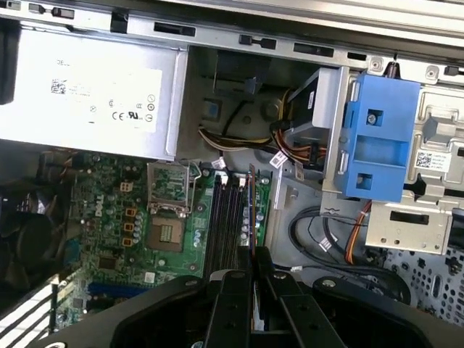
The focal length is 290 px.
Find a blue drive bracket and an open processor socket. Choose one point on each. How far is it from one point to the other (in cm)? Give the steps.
Blue drive bracket: pixel (377, 138), depth ≈ 19.5 cm
Open processor socket: pixel (167, 233), depth ≈ 34.9 cm
Difference across the image ≈ 20.2 cm
Depth difference = 34.9 − 19.5 = 15.4 cm
Straight-line distance = √(difference across the image² + depth difference²) = √(20.2² + 15.4²) = 25.4 cm
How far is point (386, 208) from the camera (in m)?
0.204
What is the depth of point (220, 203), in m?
0.343
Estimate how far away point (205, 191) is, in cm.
34.7
